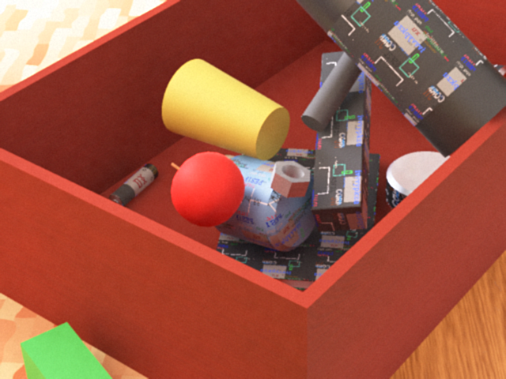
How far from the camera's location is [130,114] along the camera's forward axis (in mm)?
1142

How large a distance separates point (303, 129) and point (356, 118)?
0.21 metres

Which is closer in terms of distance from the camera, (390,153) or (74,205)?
(74,205)

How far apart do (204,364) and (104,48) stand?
36.6 cm

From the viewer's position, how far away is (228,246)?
104.9cm

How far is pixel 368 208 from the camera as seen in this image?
1093mm

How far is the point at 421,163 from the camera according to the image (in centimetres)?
111.7

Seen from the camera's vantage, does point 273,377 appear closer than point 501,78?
Yes

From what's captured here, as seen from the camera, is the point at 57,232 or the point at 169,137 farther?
the point at 169,137

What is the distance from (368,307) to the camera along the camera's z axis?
831 millimetres

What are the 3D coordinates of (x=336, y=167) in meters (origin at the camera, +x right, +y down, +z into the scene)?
(0.078, -0.020, 1.004)

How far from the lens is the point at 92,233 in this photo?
871mm

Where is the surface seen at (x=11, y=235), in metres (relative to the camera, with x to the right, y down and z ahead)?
(-0.214, 0.041, 0.958)

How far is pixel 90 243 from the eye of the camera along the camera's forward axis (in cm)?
88.1

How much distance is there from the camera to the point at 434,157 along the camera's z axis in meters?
1.12

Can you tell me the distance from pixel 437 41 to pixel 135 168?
1.288ft

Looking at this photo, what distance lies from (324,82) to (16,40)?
0.57 meters
